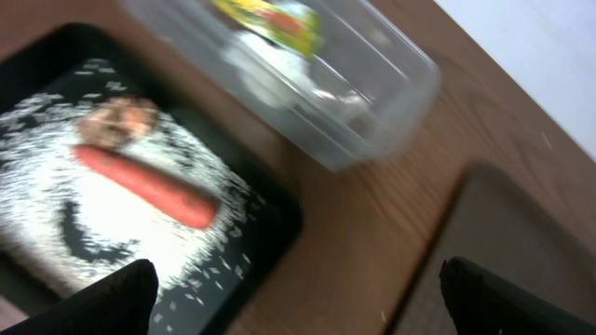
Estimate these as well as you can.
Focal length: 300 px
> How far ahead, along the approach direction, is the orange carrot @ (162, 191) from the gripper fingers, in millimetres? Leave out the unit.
148
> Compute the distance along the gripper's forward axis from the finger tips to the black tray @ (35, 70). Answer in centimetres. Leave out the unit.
19.3
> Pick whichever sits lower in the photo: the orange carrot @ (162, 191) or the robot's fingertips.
the robot's fingertips
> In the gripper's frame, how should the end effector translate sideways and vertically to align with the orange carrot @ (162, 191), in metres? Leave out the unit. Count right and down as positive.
[-0.115, 0.057]
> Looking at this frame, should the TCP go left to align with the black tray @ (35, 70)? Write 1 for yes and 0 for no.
1
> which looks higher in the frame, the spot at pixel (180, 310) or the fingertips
the fingertips
